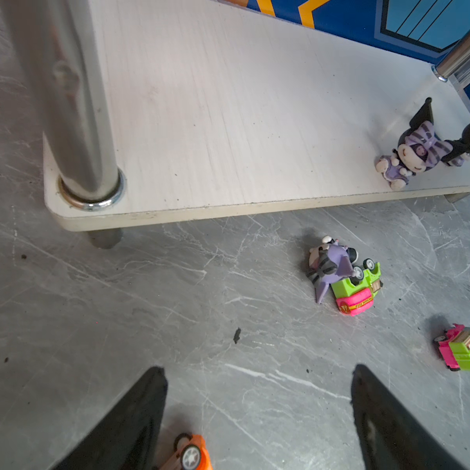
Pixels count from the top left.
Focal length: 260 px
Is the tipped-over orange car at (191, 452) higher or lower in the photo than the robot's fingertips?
The tipped-over orange car at (191, 452) is lower in the photo.
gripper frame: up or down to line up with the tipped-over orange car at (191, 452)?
Move the gripper down.
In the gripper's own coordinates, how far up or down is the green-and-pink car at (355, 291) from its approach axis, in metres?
It's 0.065 metres down in the gripper's frame.
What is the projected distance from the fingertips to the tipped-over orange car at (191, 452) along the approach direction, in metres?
Around 0.017 metres forward.
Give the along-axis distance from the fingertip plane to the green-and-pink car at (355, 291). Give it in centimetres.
About 12.6 centimetres along the axis.
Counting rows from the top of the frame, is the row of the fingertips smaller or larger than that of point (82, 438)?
The row number is smaller for the fingertips.
